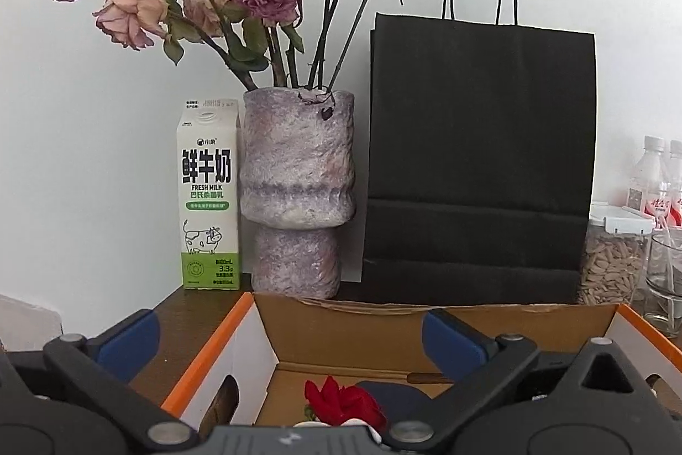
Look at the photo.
What would you say the width of the milk carton is, in cm? Roughly is fine.
7 centimetres
Looking at this picture, how long is the milk carton, in cm? Roughly is fine.
23 centimetres
Which of the red flower and the milk carton is at the front, depth-wise?
The red flower
What distance separates the black paper bag from the camera, in cm? Roughly is fine.
39 centimetres
